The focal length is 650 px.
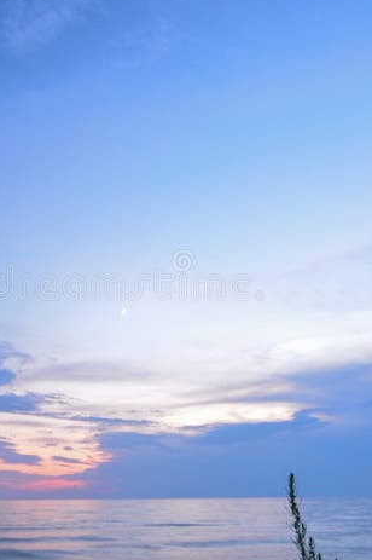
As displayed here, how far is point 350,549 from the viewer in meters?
37.8

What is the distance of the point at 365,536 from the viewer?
48.5 metres

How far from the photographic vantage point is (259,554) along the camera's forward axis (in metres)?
34.4

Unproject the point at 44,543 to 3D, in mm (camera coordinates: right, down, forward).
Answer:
(-8859, 16450, 39652)

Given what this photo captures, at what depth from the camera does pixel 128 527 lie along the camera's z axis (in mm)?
58816

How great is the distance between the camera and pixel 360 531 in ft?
177

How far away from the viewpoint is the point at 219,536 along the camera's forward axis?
47.5 metres

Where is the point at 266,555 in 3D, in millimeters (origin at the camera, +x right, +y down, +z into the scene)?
(4012, 14202, 33815)

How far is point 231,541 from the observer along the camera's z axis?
43.0 m

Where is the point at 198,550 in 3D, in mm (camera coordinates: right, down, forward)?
(615, 15229, 36547)

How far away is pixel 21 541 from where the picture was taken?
40.5 m

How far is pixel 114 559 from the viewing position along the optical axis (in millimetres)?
31937
